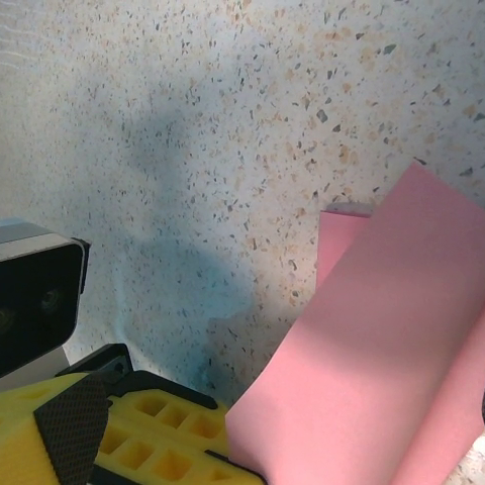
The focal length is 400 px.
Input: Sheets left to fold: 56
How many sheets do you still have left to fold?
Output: I have 56 sheets left to fold.
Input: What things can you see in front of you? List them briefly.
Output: Folded paper-like sheet, speckled surface, gripper parts, camera-like device
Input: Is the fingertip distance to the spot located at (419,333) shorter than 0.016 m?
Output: no
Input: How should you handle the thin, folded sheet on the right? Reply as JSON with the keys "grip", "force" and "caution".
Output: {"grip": "pinch a free edge", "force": "light", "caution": "move slowly to avoid creasing or tearing it"}
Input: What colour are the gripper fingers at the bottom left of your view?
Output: Yellow and black
